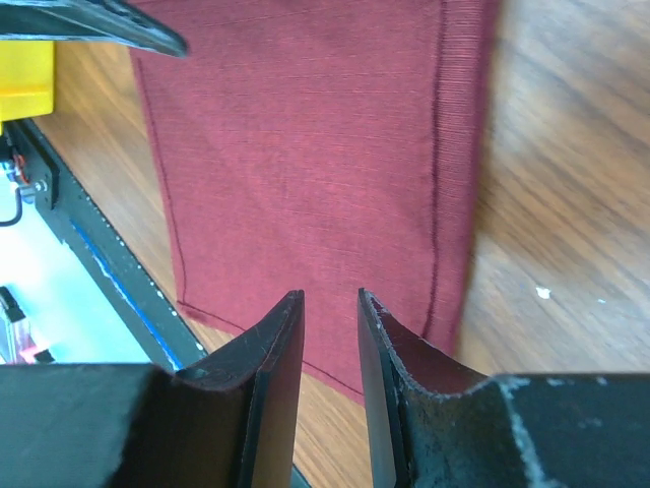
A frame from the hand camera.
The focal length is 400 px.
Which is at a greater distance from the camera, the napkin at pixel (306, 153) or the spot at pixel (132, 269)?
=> The spot at pixel (132, 269)
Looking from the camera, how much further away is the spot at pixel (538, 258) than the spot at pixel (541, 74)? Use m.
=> 0.024m
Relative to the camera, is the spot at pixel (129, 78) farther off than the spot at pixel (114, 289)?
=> Nope
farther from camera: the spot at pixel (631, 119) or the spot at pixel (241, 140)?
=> The spot at pixel (241, 140)
